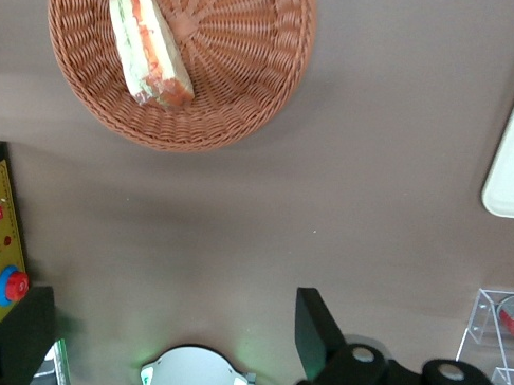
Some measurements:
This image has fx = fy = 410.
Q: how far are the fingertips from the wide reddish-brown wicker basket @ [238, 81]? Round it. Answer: about 38 centimeters
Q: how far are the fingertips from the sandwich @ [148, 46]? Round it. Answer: about 31 centimeters
